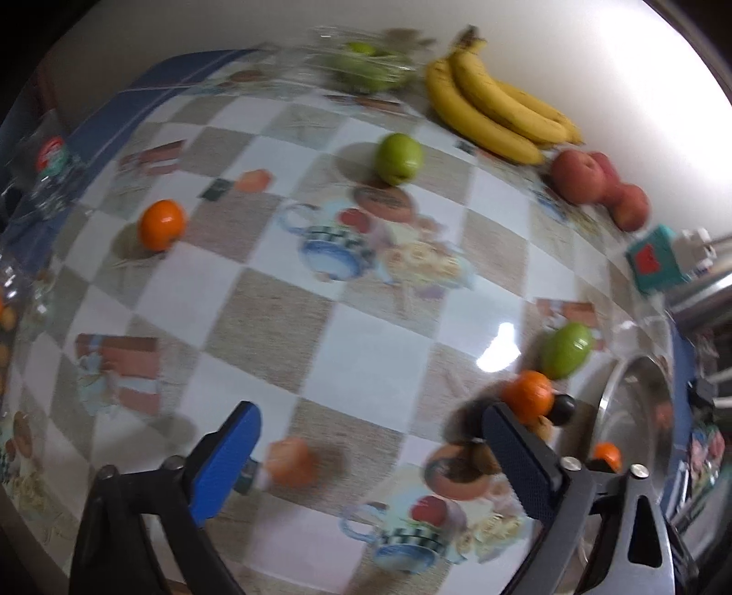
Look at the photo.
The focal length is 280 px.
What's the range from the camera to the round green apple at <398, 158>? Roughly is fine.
182 mm
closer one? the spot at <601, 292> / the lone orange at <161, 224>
The lone orange at <161, 224>
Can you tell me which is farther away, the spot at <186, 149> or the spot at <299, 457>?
The spot at <186, 149>
